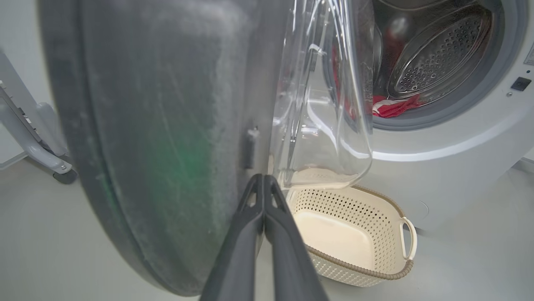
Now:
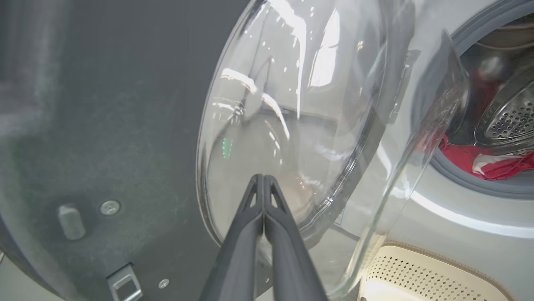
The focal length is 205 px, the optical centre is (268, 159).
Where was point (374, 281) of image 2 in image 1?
[302, 211]
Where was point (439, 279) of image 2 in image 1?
[350, 202]
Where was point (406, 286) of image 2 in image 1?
[327, 213]
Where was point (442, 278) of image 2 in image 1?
[352, 201]
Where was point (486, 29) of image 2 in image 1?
out of view
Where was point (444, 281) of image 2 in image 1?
[354, 204]
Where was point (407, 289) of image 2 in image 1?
[328, 214]
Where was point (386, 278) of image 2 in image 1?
[312, 208]
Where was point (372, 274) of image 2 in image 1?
[301, 206]
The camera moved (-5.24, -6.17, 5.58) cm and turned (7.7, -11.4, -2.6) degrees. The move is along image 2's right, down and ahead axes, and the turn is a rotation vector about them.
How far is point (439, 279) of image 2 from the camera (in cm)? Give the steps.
Match in image 1: (350, 202)
Lens distortion: too large to triangulate
Depth ~ 43.7 cm
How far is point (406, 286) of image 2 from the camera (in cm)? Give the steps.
Match in image 1: (327, 213)
Lens distortion: too large to triangulate
Depth ~ 47.8 cm
